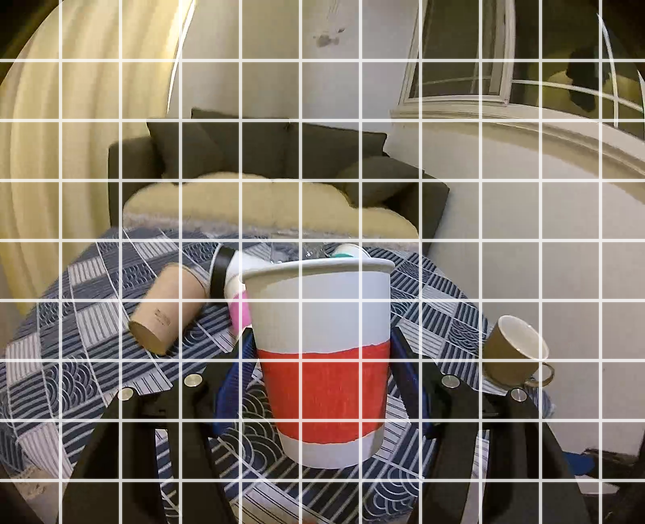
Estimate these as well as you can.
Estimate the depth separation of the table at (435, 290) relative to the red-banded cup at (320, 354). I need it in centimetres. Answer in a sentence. Relative to the camera, the table at (435, 290) is deeper than the red-banded cup at (320, 354) by 38.1 cm.
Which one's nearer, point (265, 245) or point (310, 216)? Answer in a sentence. Between point (310, 216) and point (265, 245), the nearer to the camera turns out to be point (265, 245).
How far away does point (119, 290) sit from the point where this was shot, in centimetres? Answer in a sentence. The distance from the camera to point (119, 290) is 27.1 cm.
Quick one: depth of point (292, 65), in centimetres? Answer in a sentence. The depth of point (292, 65) is 104.1 cm.
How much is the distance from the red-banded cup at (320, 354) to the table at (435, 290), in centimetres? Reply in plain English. Straight-line distance, the red-banded cup at (320, 354) to the table at (435, 290): 44.4 cm.
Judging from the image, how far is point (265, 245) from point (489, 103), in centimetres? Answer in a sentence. The segment joining point (265, 245) and point (489, 103) has a length of 92.8 cm.
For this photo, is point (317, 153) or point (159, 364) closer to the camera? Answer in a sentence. Looking at point (317, 153) and point (159, 364), the camera sits closer to point (159, 364).
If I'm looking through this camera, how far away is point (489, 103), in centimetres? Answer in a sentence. The picture puts point (489, 103) at a depth of 60.8 cm.
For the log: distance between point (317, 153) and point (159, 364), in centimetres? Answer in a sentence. The segment joining point (317, 153) and point (159, 364) has a length of 120.5 cm.
